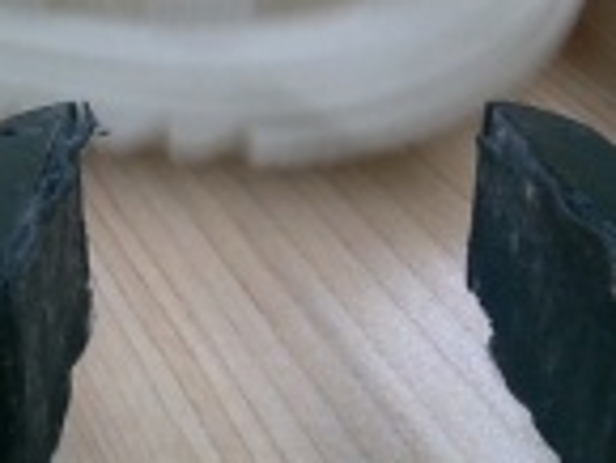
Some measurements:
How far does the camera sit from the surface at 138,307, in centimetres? 17.9
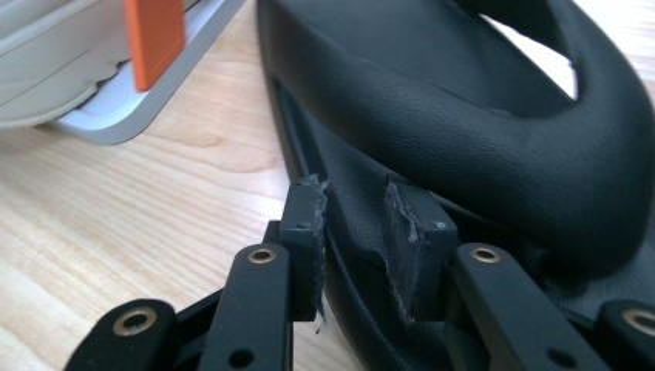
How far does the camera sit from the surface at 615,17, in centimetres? 16.8
